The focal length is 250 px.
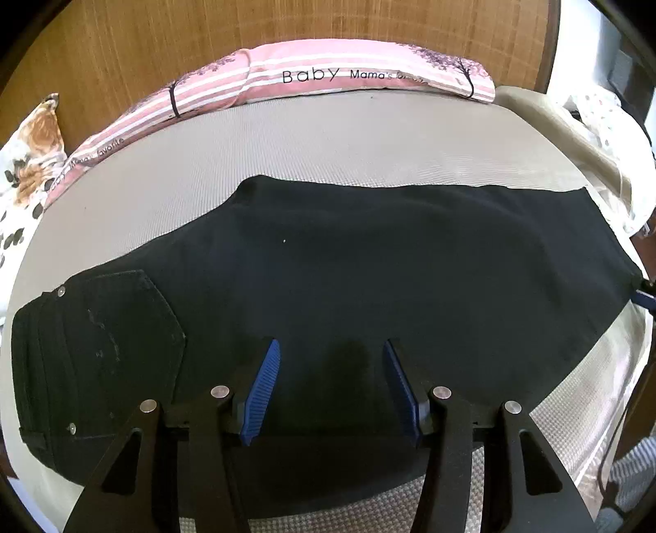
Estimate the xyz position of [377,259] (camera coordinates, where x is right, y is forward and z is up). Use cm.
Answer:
(3.3, 17.2, 1.2)

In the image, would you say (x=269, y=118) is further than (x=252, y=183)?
Yes

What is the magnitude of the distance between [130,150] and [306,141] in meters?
0.337

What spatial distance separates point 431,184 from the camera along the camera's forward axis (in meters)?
0.217

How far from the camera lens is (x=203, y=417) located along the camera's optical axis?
0.061m

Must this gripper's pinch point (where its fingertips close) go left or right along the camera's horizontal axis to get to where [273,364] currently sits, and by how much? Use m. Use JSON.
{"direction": "left", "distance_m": 0.025}

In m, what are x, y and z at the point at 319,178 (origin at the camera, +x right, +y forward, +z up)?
(-0.009, 0.226, 0.093)

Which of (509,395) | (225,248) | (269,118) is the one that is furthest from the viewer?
(269,118)

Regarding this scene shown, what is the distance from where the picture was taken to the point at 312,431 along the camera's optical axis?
4.50 inches

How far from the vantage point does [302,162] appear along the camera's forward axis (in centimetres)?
24.1

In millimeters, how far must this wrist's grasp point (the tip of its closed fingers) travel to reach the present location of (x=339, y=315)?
24

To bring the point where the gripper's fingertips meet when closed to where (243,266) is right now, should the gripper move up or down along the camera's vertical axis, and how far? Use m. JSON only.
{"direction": "up", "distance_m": 0.042}

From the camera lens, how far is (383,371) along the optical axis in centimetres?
13.2

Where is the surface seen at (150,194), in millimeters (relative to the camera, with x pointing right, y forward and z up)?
(-209, 229, 96)

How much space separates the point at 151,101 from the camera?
27.7 centimetres

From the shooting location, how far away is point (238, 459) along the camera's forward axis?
103mm

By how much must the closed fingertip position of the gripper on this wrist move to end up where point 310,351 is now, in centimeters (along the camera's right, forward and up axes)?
(-1.0, 0.8, -0.8)

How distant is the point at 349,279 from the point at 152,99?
46.6 cm

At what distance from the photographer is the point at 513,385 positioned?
0.397ft

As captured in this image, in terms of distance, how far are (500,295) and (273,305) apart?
16.2 cm

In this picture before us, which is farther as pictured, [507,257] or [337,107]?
[337,107]

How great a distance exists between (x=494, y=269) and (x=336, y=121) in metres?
0.269

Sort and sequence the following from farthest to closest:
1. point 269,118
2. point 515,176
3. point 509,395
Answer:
point 269,118 > point 515,176 > point 509,395

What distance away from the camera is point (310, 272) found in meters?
0.165

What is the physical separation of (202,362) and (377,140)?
28.9 centimetres

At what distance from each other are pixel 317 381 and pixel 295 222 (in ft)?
0.372

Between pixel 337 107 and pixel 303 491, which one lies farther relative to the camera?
pixel 337 107
